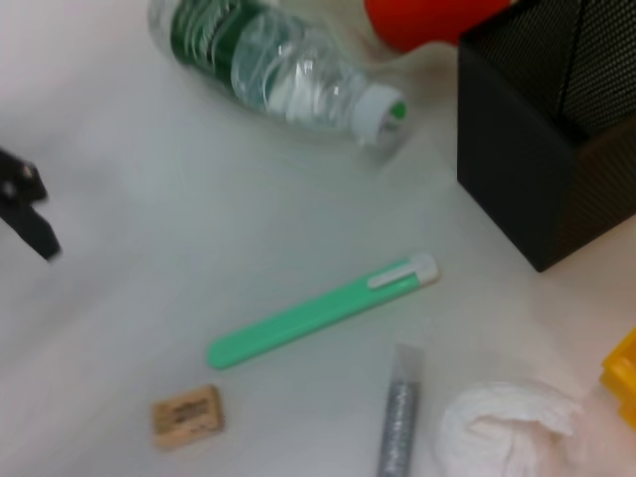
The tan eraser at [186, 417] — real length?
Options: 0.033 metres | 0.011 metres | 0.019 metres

0.033 metres

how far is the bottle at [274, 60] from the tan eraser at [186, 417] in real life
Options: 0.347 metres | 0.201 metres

0.201 metres

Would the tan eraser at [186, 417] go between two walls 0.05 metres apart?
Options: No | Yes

Yes

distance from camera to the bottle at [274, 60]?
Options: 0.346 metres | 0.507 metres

0.346 metres

